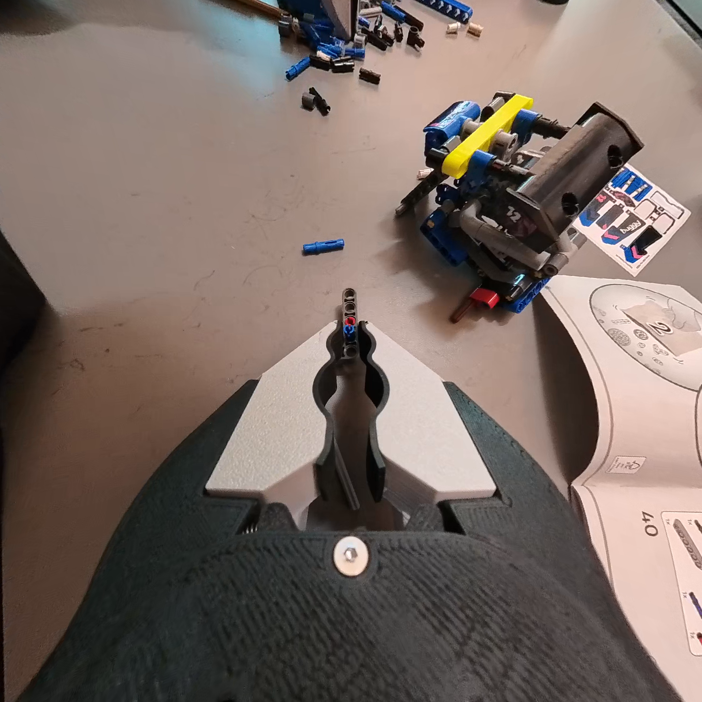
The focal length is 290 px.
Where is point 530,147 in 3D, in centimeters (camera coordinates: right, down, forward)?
(13.2, -15.0, 21.7)

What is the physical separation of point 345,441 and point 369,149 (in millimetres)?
192

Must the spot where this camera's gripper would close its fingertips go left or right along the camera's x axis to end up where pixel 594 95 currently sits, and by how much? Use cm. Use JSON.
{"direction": "right", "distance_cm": 20.1}

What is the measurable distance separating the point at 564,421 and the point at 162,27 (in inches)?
14.95

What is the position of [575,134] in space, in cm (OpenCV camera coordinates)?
(9.0, -8.7, 11.8)

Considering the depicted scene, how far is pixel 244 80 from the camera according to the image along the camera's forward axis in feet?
0.688

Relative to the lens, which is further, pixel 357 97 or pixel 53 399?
pixel 357 97

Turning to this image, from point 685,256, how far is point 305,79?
294 millimetres

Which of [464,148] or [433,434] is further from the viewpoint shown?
[464,148]

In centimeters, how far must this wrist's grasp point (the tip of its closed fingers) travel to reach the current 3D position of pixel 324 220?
7.4

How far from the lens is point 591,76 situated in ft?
0.822

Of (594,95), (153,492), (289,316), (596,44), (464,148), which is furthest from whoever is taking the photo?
(596,44)

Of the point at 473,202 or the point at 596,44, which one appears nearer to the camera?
the point at 473,202

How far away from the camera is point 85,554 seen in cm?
11.9

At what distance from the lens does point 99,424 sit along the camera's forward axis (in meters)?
0.135

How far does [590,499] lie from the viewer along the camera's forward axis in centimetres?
14.0

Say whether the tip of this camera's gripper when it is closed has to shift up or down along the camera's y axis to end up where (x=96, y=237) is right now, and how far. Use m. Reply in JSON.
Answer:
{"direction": "up", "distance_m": 0.048}

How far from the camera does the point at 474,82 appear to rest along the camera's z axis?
0.766 ft

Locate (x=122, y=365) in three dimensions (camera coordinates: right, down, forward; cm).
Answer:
(-11.1, 0.7, 14.3)

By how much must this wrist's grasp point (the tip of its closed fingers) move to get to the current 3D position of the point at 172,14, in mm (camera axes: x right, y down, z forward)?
(-135, -240, 70)

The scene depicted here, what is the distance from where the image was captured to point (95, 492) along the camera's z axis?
4.98 inches

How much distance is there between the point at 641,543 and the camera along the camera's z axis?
13.5 centimetres

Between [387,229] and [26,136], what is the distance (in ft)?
0.738

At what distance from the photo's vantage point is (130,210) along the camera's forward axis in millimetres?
169

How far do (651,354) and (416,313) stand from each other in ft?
0.385

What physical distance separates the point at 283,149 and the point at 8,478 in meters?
0.223

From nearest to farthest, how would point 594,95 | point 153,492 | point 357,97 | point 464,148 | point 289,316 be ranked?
point 153,492 < point 464,148 < point 289,316 < point 357,97 < point 594,95
